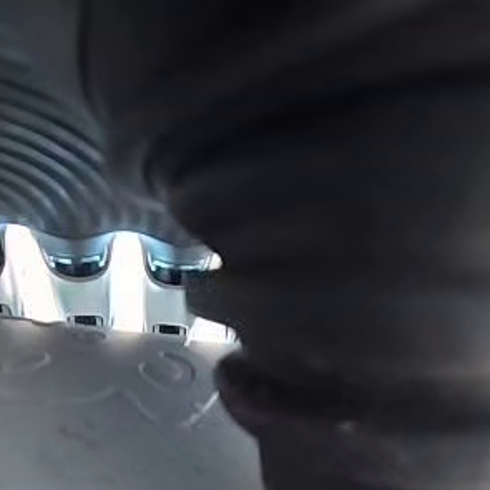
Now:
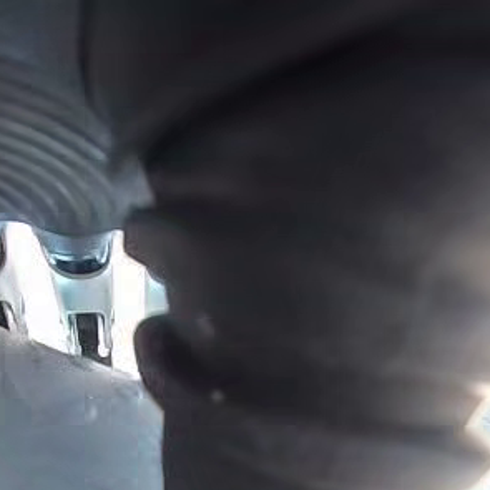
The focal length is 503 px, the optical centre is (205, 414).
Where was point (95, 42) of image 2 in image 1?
on the gripper
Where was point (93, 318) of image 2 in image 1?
on the gripper
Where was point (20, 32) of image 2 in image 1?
on the gripper
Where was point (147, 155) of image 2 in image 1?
on the gripper
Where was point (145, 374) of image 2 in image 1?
on the gripper
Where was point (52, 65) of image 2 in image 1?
on the gripper
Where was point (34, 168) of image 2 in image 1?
on the gripper
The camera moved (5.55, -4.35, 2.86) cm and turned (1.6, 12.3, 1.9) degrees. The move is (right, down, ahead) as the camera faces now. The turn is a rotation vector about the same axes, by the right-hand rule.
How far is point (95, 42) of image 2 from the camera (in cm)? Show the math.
In image 1: it moves with the camera, so can't triangulate
Depth ≈ 5.0 cm
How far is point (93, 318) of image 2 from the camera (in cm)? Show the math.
In image 1: it moves with the camera, so can't triangulate
Depth ≈ 14.9 cm
